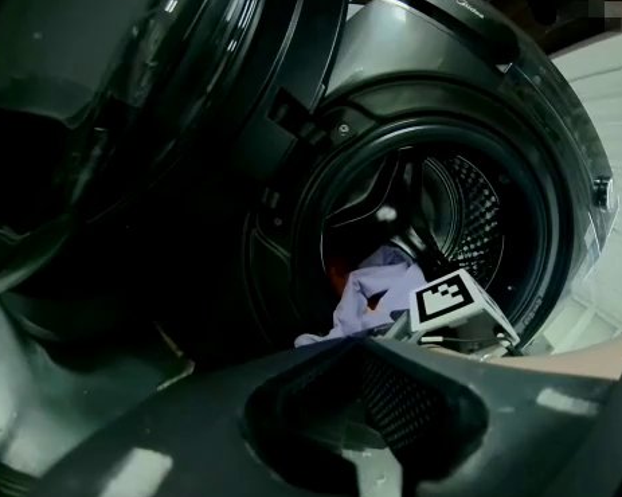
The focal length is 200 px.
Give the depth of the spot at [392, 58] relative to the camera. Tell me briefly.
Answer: Maybe 6.3 inches.
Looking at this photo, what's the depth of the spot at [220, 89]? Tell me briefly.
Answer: The camera is 4.6 inches from the spot at [220, 89].
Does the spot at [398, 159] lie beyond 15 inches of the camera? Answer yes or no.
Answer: Yes.
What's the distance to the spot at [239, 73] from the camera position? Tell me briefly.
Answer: I'd estimate 4.5 inches.
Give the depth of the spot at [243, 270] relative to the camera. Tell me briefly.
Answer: The depth is 10.7 inches.
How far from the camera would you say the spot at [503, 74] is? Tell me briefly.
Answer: 5.0 inches from the camera.
